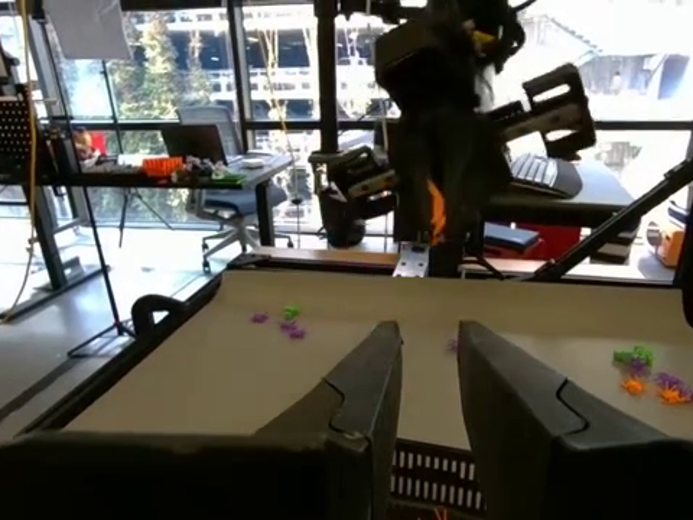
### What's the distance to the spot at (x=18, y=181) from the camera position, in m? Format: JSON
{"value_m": 2.23}

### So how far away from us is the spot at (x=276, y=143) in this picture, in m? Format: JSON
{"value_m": 3.56}

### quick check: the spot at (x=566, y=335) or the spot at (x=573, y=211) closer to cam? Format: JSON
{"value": "spot at (x=566, y=335)"}

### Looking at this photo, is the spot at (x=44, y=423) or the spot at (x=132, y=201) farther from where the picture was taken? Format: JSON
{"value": "spot at (x=132, y=201)"}

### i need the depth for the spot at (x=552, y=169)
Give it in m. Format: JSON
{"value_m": 1.23}

